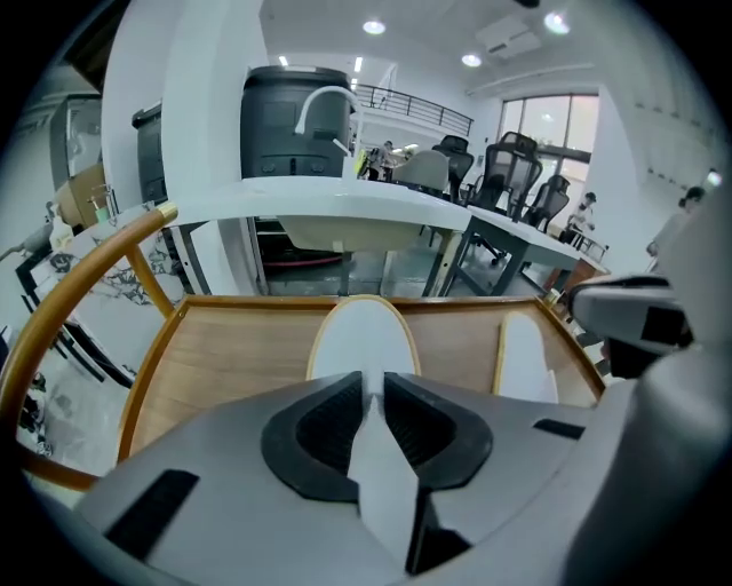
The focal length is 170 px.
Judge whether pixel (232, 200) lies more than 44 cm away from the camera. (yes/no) No
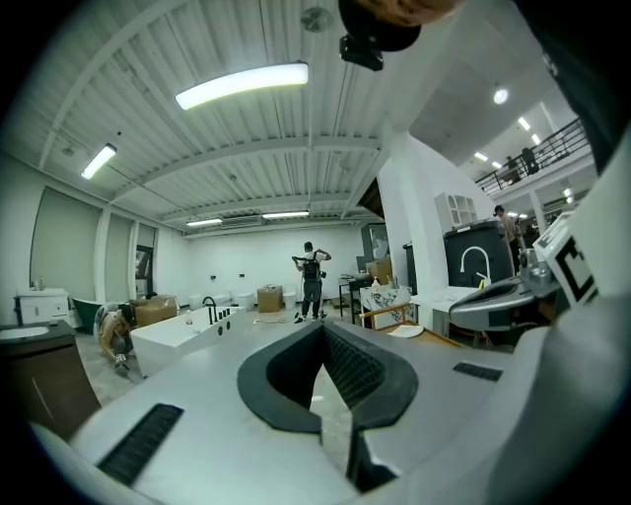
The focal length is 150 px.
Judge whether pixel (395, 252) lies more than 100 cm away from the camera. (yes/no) Yes
